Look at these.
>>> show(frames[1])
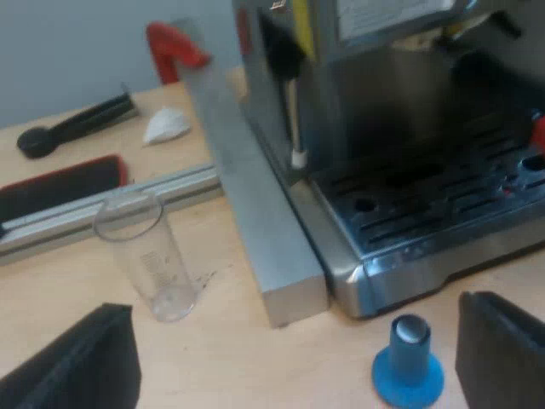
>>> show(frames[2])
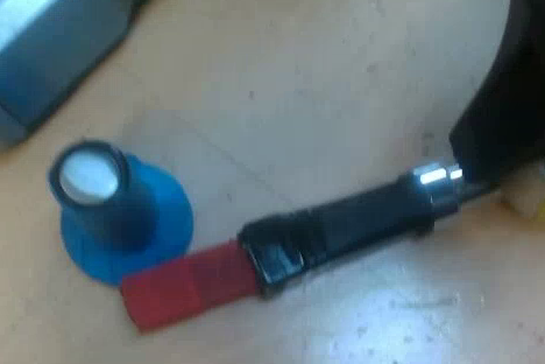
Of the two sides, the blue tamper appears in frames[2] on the left.
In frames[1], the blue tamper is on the right.
